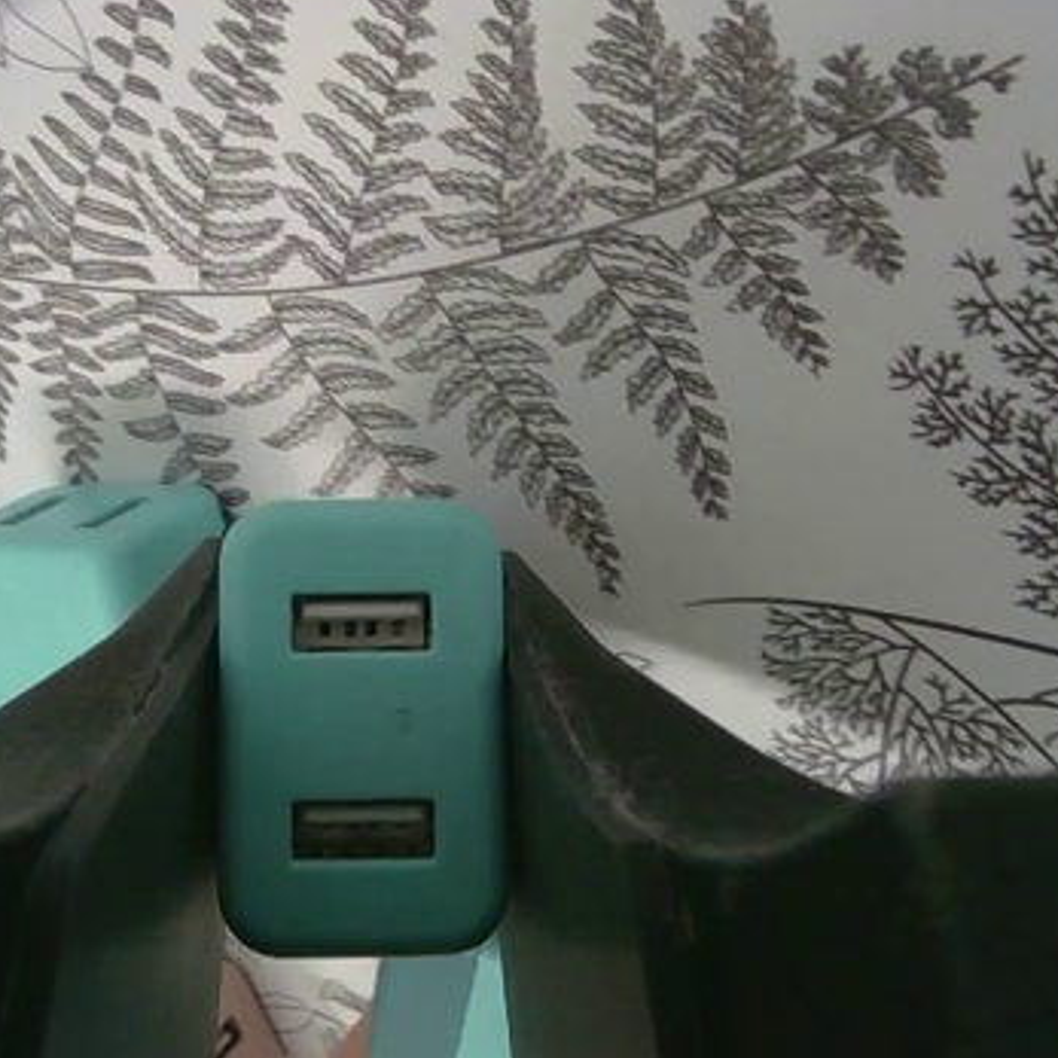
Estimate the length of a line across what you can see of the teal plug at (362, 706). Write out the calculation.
Real span ~ 4.1 cm
Endpoints: (362, 501), (362, 952)
Span in pixels = 952 - 501 = 451 px
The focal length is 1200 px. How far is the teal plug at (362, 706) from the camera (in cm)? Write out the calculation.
Depth = focal length * real span / span in pixels = 1200 * 4.1 / 451 = 10.9 cm
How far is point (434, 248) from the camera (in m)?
0.144
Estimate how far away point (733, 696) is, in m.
0.142
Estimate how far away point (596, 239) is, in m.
0.132
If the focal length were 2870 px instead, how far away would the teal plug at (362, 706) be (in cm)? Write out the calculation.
Depth = focal length * real span / span in pixels = 2870 * 4.1 / 451 = 26.1 cm
